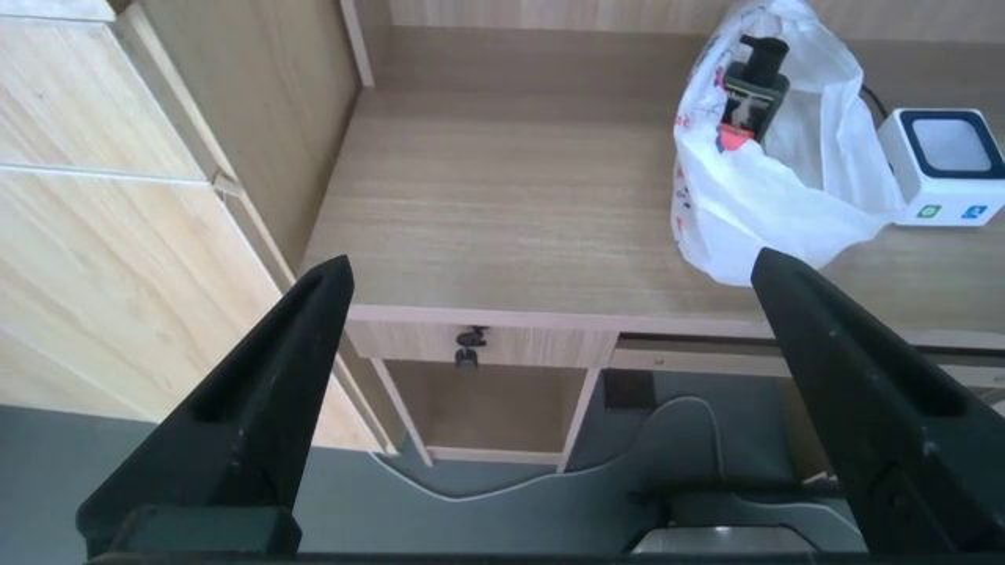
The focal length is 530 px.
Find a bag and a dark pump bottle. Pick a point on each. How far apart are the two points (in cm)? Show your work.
Bag: at (804, 198), depth ≈ 41.8 cm
Dark pump bottle: at (756, 83), depth ≈ 52.1 cm
Offset across the image ≈ 13.4 cm
Depth offset = 52.1 - 41.8 = 10.3 cm
Total distance = √(offset across the image² + depth offset²) = √(13.4² + 10.3²) = 16.9 cm
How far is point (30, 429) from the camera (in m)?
1.206
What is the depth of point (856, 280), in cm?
51.1
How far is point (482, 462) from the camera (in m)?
1.117
